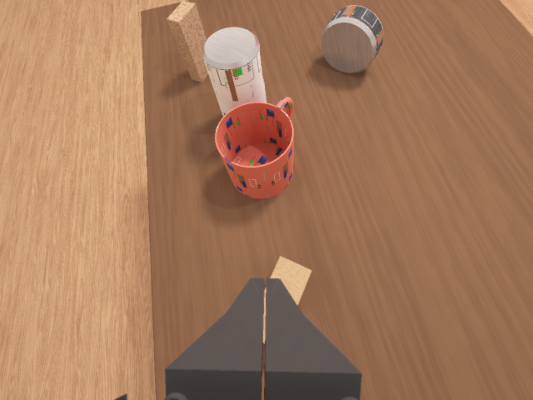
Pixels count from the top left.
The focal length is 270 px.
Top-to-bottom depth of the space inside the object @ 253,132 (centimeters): 8
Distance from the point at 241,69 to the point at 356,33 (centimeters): 18
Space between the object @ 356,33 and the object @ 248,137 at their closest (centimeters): 13
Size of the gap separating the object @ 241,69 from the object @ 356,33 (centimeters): 12
